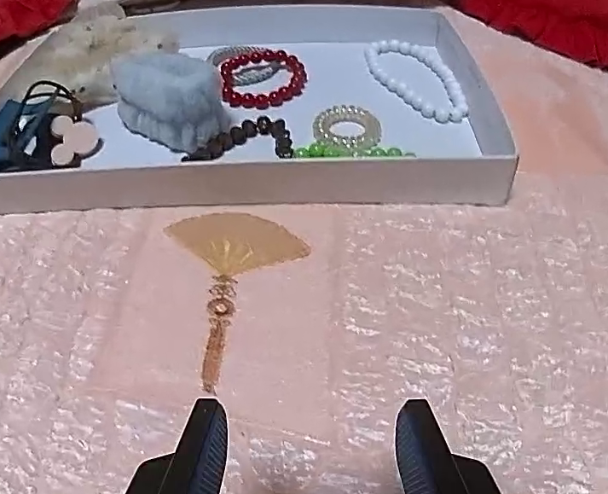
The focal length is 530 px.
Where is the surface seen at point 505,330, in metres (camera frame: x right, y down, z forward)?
(0.090, 0.037, 0.222)

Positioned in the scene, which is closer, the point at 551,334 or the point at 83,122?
the point at 551,334

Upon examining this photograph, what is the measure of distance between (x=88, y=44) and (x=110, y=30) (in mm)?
21

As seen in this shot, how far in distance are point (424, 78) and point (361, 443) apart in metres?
0.288

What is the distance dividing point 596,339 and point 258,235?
174mm

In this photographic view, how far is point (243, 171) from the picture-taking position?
27.1 centimetres

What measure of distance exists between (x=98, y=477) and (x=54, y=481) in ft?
0.065

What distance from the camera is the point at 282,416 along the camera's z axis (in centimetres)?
19.7

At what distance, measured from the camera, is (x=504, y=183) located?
0.888 ft

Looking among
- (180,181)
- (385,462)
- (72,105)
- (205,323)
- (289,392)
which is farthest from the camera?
(72,105)

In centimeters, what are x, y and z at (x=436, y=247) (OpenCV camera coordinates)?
(6.6, 0.0, 25.8)

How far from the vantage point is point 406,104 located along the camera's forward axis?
1.157 feet

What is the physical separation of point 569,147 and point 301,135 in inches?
6.96

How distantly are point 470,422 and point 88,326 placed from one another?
6.82 inches

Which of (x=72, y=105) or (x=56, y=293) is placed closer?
(x=56, y=293)

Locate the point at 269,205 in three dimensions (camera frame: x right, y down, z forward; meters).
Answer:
(-0.018, -0.022, 0.282)

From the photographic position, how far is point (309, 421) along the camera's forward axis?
19.6cm

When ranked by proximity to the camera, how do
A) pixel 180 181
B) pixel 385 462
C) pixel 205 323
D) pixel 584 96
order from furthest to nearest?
1. pixel 584 96
2. pixel 180 181
3. pixel 205 323
4. pixel 385 462

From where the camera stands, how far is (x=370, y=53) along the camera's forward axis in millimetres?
396

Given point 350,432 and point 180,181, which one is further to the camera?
point 180,181

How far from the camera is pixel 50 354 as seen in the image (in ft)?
0.712

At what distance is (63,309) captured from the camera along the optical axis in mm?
235

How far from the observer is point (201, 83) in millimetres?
283
